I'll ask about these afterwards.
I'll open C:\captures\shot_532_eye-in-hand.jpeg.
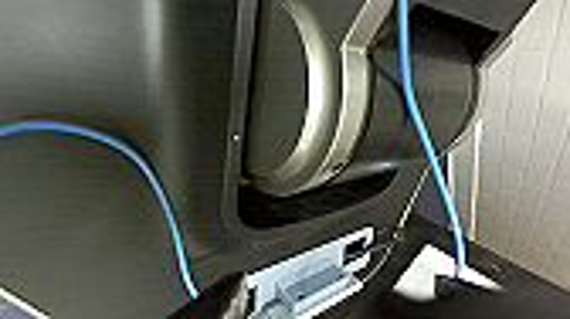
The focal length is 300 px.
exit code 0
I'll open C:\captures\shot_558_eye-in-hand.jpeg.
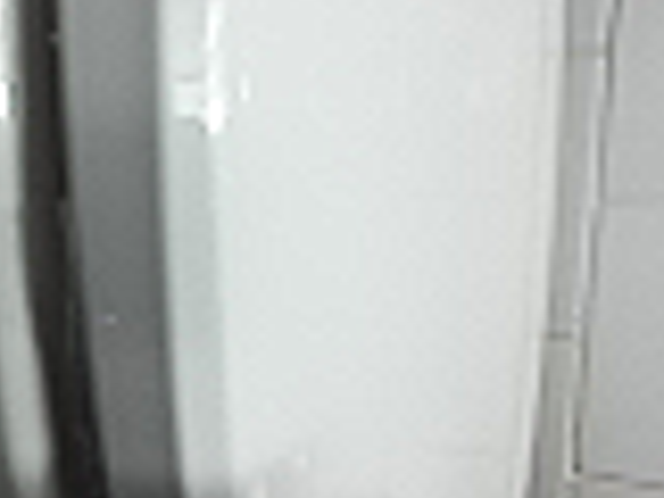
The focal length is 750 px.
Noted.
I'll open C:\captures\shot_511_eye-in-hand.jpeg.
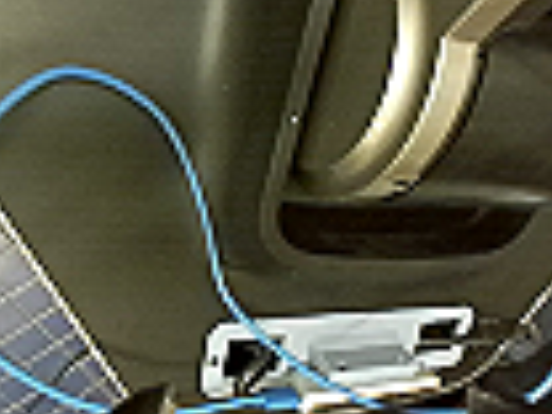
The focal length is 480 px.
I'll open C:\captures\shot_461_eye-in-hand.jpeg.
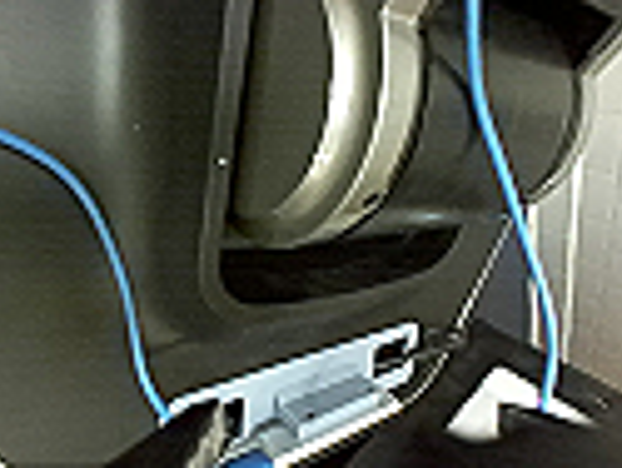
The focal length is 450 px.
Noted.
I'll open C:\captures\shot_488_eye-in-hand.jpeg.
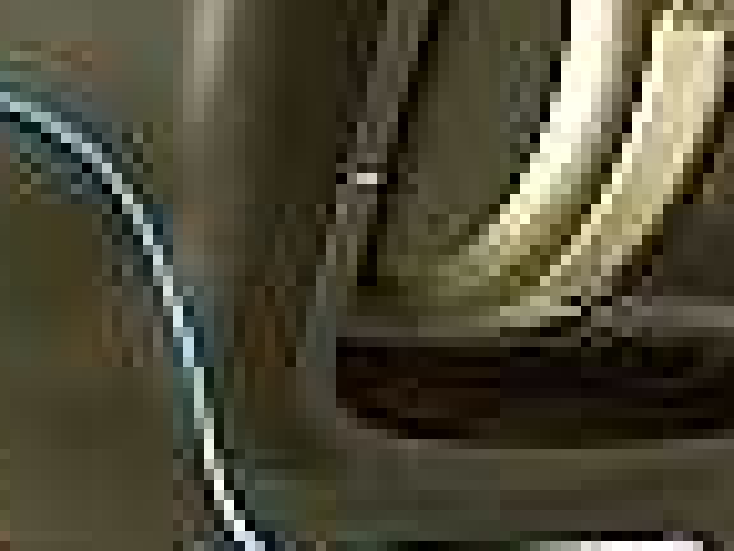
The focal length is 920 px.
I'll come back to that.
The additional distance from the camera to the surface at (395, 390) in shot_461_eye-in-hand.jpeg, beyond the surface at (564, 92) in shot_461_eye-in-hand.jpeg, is 15 centimeters.
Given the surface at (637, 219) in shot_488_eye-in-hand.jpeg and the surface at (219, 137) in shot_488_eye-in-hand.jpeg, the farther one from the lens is the surface at (219, 137) in shot_488_eye-in-hand.jpeg.
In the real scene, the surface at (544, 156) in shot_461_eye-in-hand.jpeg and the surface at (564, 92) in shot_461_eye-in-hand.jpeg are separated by 3 centimeters, point to point.
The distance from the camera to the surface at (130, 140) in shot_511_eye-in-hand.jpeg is 22 centimeters.
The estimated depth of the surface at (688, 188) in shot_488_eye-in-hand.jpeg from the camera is 20 centimeters.
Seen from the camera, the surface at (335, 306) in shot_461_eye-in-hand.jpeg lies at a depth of 26 centimeters.
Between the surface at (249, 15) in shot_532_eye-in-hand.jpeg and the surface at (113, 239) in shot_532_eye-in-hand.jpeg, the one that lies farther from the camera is the surface at (113, 239) in shot_532_eye-in-hand.jpeg.
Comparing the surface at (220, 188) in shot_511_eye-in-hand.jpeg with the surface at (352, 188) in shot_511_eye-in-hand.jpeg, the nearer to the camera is the surface at (352, 188) in shot_511_eye-in-hand.jpeg.
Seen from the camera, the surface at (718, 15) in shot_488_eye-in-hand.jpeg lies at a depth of 19 centimeters.
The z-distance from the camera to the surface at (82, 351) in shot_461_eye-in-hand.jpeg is 18 centimeters.
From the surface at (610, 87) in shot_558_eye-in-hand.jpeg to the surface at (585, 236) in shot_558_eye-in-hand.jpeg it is 8 centimeters.
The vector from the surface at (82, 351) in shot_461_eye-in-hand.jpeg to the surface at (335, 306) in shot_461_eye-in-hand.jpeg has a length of 14 centimeters.
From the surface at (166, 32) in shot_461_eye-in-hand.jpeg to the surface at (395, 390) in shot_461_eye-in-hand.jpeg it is 31 centimeters.
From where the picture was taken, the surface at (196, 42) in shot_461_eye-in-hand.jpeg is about 17 centimeters away.
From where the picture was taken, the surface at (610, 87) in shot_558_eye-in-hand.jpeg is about 43 centimeters away.
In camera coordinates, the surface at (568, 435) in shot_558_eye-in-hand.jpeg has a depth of 45 centimeters.
